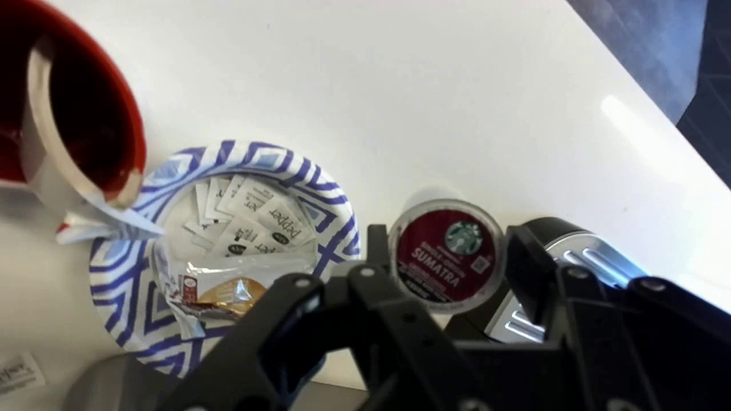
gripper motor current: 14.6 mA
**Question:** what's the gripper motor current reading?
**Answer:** The gripper motor current is 14.6 mA.

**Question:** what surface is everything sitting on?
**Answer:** The items are on a smooth white countertop.

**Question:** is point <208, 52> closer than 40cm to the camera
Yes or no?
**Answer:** Yes.

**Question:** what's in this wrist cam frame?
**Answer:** A black gripper holds a Starbucks Sumatra coffee pod above a white surface, next to a blue-and-white patterned paper plate of pepper packets and a red mug.

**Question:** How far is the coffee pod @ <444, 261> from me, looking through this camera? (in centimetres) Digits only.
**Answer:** 15.6

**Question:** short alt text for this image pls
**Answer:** Robot gripper holding a coffee pod

